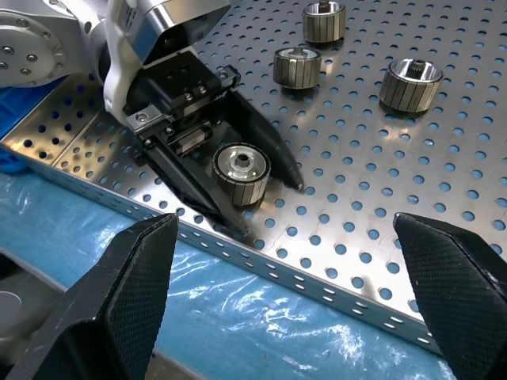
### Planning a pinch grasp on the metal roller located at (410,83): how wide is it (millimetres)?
32 mm.

